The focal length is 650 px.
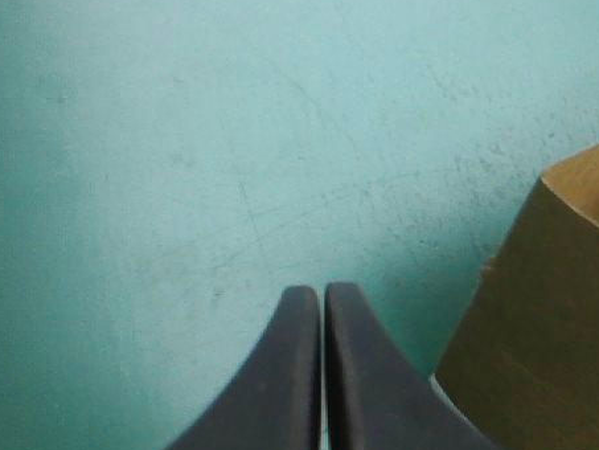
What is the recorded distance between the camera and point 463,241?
0.424 m

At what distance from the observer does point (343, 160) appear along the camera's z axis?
418 millimetres

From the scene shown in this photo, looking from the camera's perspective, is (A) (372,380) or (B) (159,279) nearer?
(A) (372,380)

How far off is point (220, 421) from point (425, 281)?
1.127 feet

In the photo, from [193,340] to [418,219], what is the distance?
159 millimetres

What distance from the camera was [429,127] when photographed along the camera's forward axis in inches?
17.36

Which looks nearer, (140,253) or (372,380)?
(372,380)

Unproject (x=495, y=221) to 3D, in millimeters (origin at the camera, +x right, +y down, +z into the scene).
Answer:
(130, -2, 433)

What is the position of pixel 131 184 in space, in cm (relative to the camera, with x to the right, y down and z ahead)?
(-9.7, -2.4, 38.2)

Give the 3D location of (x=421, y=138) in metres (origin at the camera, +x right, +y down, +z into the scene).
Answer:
(0.082, -0.059, 0.437)

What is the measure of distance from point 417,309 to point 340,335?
1.032 ft

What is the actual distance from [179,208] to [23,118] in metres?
0.102

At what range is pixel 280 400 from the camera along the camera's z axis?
3.21 inches

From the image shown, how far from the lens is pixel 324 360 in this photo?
0.105 m

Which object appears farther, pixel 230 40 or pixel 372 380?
pixel 230 40

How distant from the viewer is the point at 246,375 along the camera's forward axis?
8.8cm

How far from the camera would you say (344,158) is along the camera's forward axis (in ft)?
1.375

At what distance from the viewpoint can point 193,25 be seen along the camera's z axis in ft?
1.372

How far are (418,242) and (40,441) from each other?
0.772ft

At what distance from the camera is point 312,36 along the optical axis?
1.437 feet
